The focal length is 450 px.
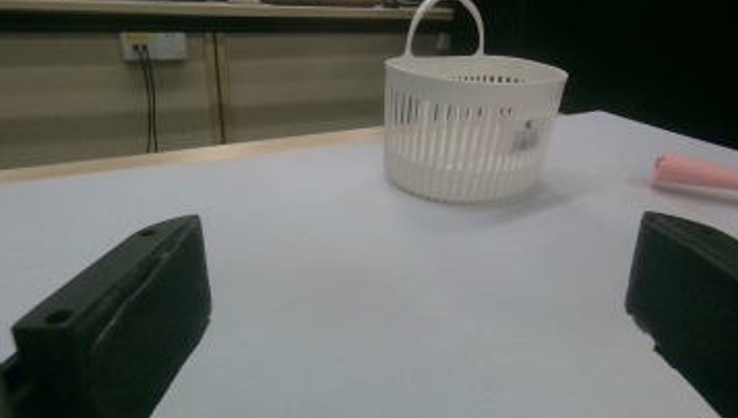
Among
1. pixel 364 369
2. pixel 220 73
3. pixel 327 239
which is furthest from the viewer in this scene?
pixel 220 73

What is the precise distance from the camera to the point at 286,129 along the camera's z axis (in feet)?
5.37

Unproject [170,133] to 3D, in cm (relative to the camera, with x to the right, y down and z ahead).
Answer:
(-62.5, -23.8, 141.2)

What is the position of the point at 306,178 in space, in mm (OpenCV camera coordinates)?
(-54, -26, 393)

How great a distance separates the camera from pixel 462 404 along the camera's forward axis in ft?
0.64

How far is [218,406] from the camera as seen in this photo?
18.8 centimetres

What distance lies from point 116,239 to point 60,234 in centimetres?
3.7

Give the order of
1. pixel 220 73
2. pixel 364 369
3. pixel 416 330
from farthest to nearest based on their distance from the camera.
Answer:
pixel 220 73 → pixel 416 330 → pixel 364 369

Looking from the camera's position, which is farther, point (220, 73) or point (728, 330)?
point (220, 73)

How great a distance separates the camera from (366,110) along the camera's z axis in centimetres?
175.7

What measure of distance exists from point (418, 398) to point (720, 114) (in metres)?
1.06

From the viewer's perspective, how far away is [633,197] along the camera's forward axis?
0.40 metres

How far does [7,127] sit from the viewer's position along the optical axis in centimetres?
120.4

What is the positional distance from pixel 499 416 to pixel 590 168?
13.44 inches

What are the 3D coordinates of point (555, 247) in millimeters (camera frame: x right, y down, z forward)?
(131, 27, 314)

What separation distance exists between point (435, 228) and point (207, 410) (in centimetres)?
19.6

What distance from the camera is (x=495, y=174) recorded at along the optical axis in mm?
354

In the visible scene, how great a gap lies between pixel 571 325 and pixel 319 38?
4.842ft

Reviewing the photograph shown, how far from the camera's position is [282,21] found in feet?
4.60

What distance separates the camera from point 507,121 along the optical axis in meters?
0.33

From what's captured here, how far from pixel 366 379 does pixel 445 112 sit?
203mm

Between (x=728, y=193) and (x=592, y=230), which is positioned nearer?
(x=592, y=230)

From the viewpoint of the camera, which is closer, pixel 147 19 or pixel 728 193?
pixel 728 193
